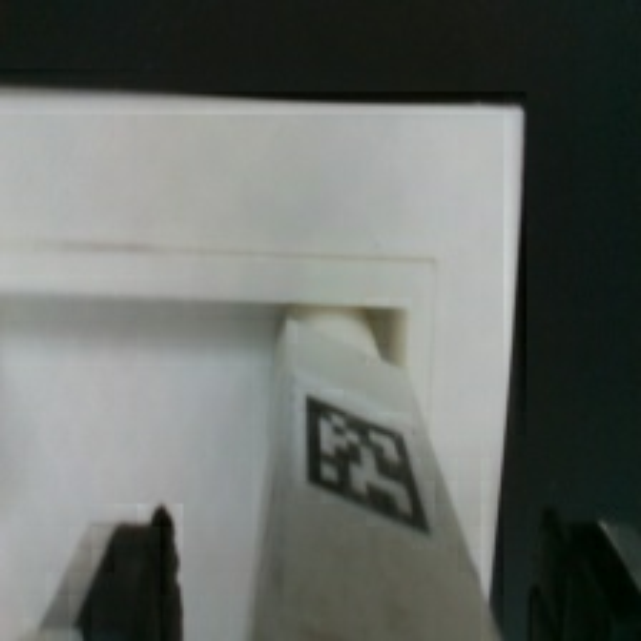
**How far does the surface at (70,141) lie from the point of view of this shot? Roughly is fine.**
The camera is 4in from the surface at (70,141).

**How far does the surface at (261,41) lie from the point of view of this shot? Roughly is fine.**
The camera is 5in from the surface at (261,41).

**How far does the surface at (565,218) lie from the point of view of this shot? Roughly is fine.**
The camera is 6in from the surface at (565,218).

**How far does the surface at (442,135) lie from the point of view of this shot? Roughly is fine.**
The camera is 4in from the surface at (442,135).

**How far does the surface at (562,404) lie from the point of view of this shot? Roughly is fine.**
The camera is 6in from the surface at (562,404).

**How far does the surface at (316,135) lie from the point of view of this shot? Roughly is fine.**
The camera is 4in from the surface at (316,135).

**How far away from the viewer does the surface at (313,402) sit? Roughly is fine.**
Roughly 4in from the viewpoint.

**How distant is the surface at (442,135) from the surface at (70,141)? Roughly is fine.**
Close to 4in.

